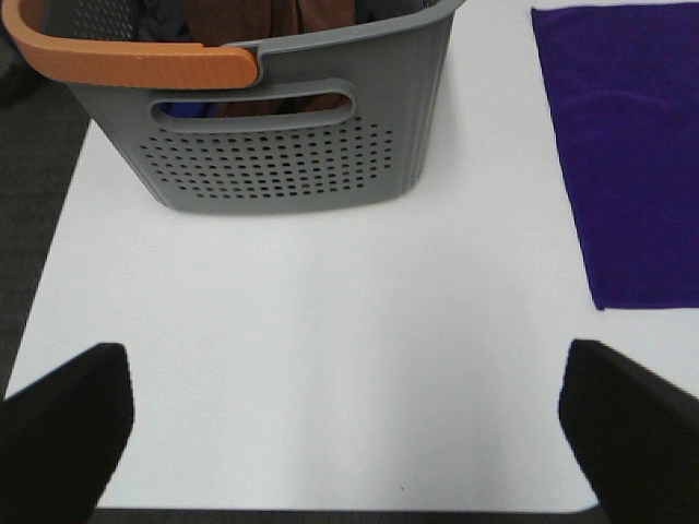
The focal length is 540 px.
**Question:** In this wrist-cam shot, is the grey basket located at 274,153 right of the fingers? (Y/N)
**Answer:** N

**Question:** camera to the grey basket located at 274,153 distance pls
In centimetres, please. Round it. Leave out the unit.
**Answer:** 38

